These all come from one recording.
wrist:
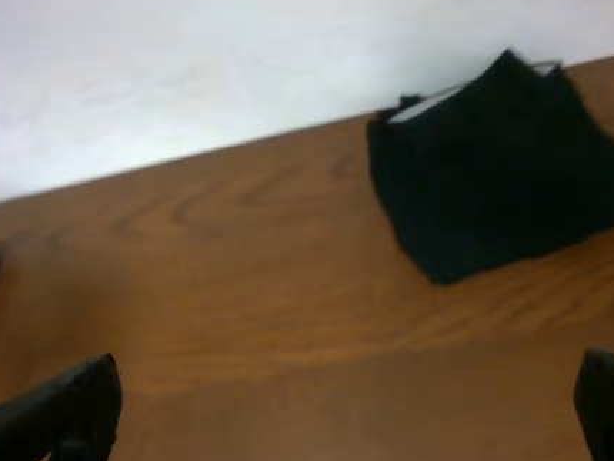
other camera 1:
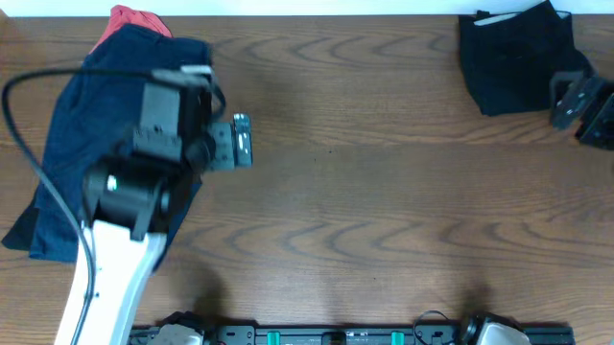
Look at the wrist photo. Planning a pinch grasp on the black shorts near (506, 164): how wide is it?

26.7 cm.

